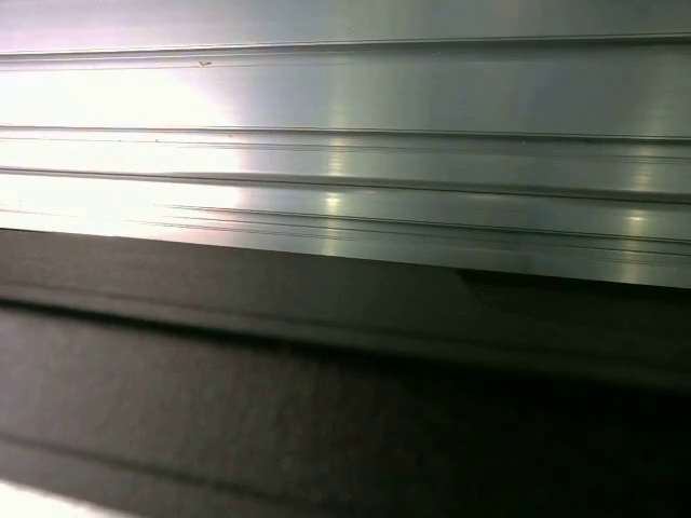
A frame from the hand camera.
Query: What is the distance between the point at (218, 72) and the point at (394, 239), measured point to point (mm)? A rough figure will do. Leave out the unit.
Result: 118
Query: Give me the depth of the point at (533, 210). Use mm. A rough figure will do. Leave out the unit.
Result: 186
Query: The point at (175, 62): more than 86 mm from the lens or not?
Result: Yes
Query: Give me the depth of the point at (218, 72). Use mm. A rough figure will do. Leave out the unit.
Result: 207
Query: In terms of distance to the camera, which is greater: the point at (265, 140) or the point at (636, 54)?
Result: point at (265, 140)
